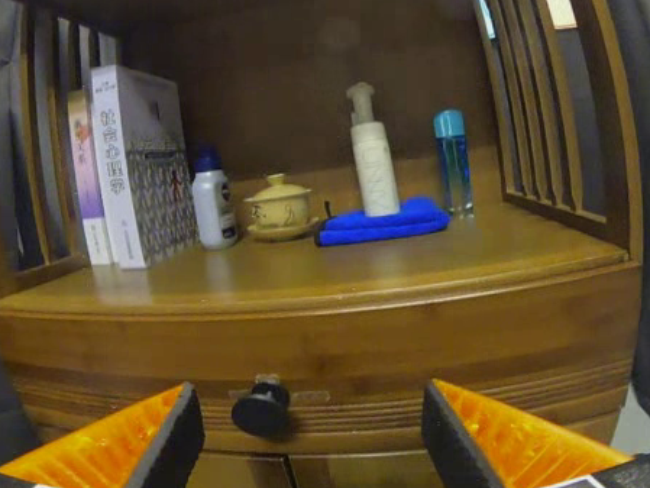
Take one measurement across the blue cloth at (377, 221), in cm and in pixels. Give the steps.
Actual size: about 13.0 cm
Opposite edges: (321, 229), (445, 212)
Apparent size = sqrt((445 - 321)^2 + (229 - 212)^2) = 125 px
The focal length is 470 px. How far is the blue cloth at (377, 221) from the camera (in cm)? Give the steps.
Depth = focal length * actual size / apparent size = 470 * 13.0 / 125 = 48.9 cm
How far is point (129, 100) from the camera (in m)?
0.492
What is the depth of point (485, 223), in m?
0.478
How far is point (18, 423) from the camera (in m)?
0.811
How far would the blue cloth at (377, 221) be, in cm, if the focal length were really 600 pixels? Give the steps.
Depth = focal length * actual size / apparent size = 600 * 13.0 / 125 = 62.4 cm
